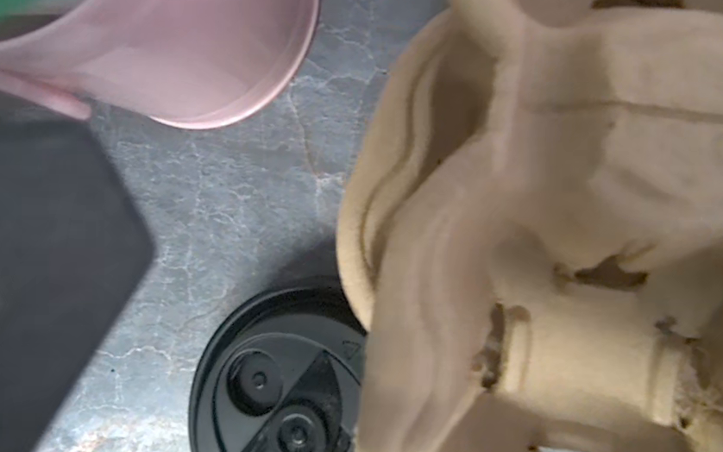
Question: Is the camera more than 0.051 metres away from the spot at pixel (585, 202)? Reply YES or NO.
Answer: YES

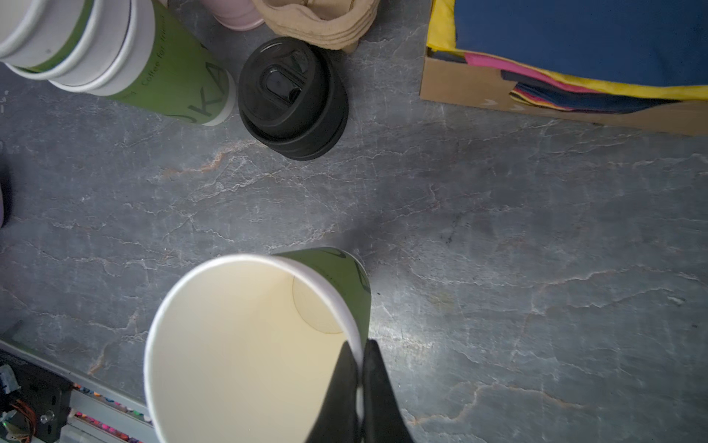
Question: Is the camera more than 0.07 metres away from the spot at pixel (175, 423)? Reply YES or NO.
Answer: YES

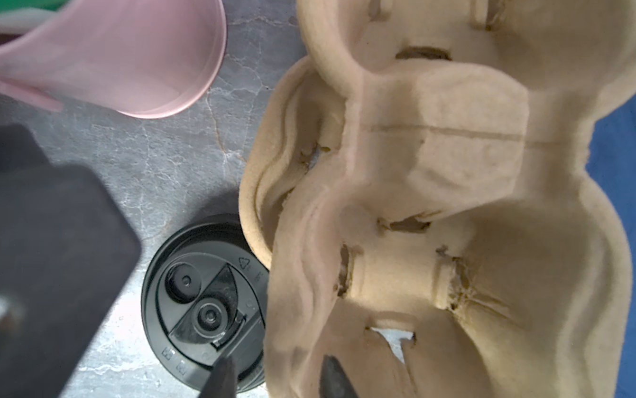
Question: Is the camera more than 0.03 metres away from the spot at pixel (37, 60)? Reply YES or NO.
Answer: YES

